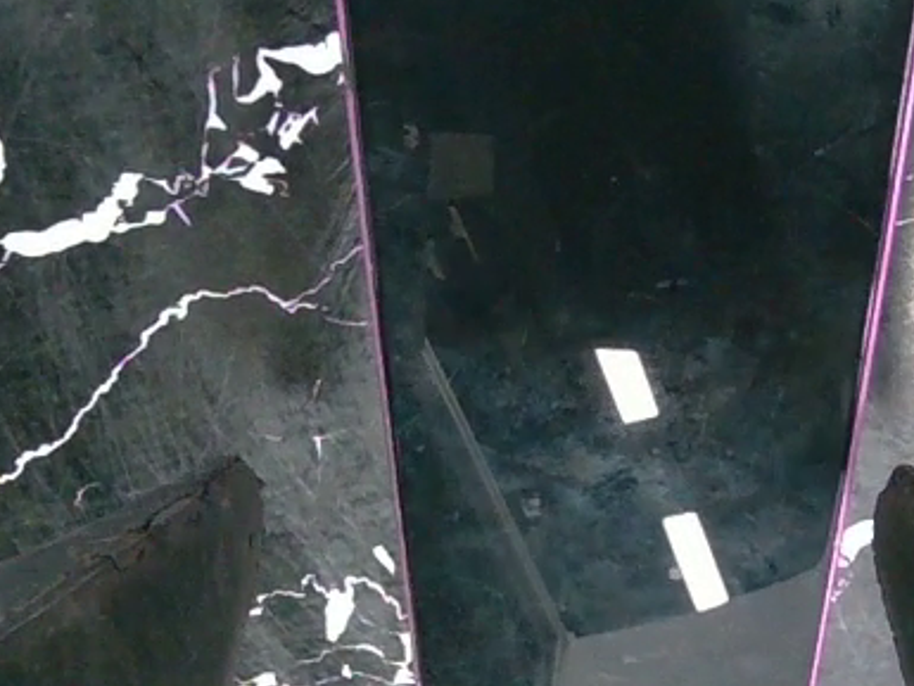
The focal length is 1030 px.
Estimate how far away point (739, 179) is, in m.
0.135
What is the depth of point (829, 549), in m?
0.163
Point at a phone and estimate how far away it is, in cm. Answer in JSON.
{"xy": [637, 17], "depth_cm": 12.6}
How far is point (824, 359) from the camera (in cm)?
14.7
